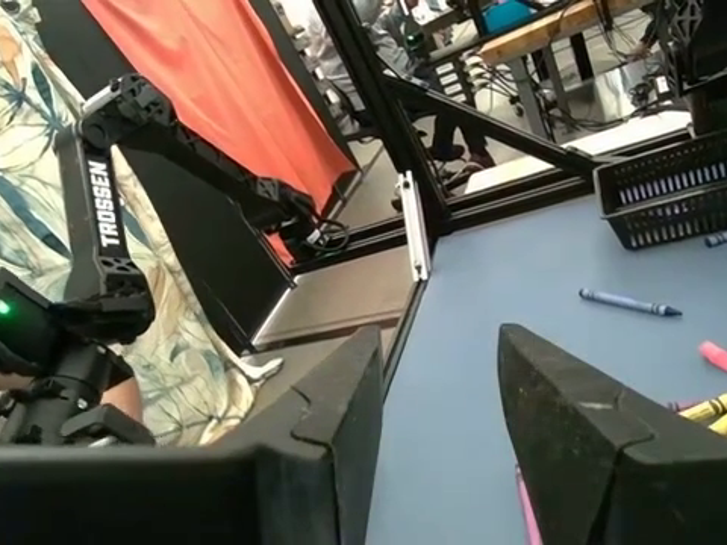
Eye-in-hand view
the point at 308,65 z-depth:
355.4 cm.
farthest of the point at 290,70 and the point at 546,311:
The point at 290,70.
further back: the point at 542,415 or the point at 405,409:
The point at 405,409.
measured depth of the point at 658,353:
36.4 cm.
distance from camera to the point at 374,203:
332.9 cm.
